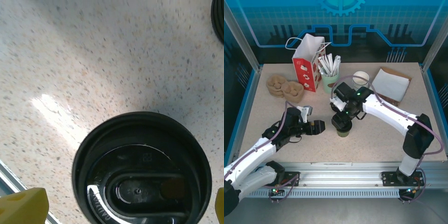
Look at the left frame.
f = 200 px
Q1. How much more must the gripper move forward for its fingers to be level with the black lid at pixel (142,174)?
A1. 0.020 metres.

